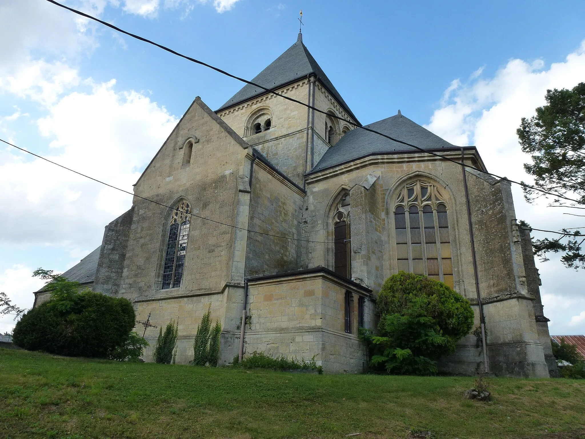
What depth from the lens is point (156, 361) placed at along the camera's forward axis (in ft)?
49.2

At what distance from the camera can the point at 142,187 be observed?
1981 cm

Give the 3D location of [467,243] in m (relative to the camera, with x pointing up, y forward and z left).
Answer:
(-0.87, 16.09, -6.45)

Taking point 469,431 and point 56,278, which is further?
point 56,278

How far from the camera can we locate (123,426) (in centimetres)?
587

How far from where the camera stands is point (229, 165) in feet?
56.0

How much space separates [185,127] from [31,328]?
10.8m

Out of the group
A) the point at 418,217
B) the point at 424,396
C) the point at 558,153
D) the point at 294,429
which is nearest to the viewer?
the point at 294,429

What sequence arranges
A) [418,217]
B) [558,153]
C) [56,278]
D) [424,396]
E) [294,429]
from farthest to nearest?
[418,217] → [558,153] → [56,278] → [424,396] → [294,429]

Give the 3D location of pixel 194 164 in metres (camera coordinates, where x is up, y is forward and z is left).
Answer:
(2.30, 18.39, 4.15)

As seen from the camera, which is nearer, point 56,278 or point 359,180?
point 56,278

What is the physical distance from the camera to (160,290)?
16844 millimetres

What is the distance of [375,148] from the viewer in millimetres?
19734

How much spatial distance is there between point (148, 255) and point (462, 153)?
13257 mm

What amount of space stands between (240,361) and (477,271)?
28.5 feet

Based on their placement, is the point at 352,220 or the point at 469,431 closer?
the point at 469,431

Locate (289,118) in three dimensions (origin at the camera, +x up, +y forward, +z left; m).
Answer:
(5.70, 24.72, 0.19)

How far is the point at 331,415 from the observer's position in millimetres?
7406

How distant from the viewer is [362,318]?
1430 centimetres

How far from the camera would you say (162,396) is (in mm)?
7211

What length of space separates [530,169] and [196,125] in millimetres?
13487

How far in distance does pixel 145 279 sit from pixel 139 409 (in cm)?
1133

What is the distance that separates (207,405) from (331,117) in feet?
71.0
